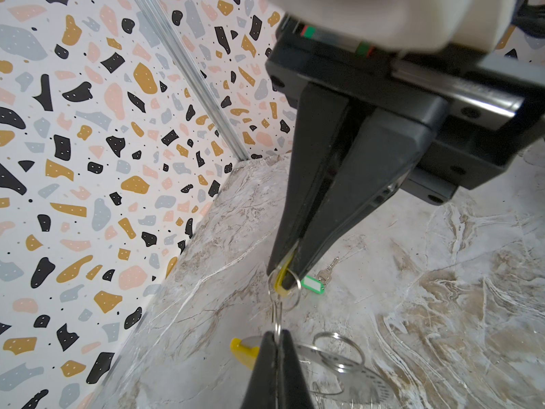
Prompt: Is it more than 90 centimeters from the camera to the spot at (90, 300)?
Response: no

Prompt: How distant is the spot at (155, 312) from the spot at (21, 214)? No need to be exact.
Response: 30 centimeters

Prompt: How far into the scene is the spot at (466, 337), counting from the camera? No need to be exact.
Response: 26 centimeters

Prompt: i need the depth for the spot at (155, 312)
No need to be exact.
Response: 51 centimeters

Prompt: The spot at (464, 124) is how far from the camera? No need to be exact.
Response: 9 centimeters

Prompt: Work out how far the spot at (21, 214) is from the camera's viewpoint. No need to be exact.
Response: 40 centimeters

Prompt: the spot at (267, 390) further than 4 centimeters from cam
Response: yes

Prompt: Depth reading at the spot at (55, 173)? No need to be exact.
Response: 44 centimeters

